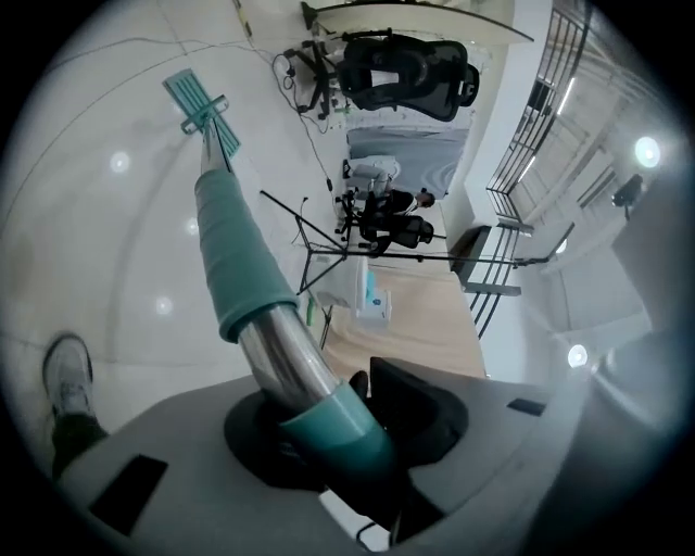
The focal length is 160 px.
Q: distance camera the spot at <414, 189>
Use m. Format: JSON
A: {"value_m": 2.61}
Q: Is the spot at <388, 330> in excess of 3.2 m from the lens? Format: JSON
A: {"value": false}
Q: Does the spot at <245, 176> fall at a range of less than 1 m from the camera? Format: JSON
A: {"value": true}
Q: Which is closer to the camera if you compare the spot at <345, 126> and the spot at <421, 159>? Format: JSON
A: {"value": "spot at <345, 126>"}
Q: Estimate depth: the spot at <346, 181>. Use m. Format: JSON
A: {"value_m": 2.07}
